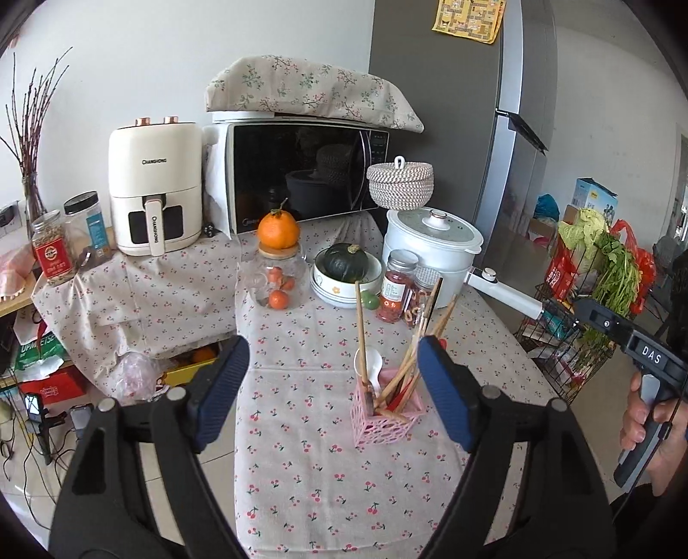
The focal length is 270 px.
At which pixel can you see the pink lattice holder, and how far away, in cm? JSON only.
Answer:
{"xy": [382, 421], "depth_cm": 27.2}

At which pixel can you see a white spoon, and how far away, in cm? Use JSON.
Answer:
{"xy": [373, 366], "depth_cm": 31.2}

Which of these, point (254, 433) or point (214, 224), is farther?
point (214, 224)

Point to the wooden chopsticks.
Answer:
[406, 366]

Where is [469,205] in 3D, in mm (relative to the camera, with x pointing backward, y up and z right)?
(-719, 199, 421)

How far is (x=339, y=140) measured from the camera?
0.595 m

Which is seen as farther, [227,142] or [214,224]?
[214,224]

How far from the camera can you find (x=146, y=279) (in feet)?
1.596

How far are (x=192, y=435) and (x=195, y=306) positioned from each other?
604 mm

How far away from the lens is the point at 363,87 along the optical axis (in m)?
0.528

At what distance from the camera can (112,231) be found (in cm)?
45.0

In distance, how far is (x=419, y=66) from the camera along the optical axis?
0.664 metres

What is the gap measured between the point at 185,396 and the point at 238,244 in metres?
0.582

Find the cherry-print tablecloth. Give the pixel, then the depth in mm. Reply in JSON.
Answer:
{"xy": [310, 473], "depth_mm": 271}

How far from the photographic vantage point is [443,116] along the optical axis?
2.242 feet

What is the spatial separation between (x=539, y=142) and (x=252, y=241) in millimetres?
1160

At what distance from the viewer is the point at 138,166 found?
392mm

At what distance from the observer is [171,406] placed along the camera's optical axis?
2.50 inches

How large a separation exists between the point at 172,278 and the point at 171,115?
1.576 feet

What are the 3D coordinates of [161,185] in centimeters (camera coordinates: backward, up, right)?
(-44.1, 17.4, -35.1)

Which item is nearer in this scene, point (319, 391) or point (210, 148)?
point (319, 391)
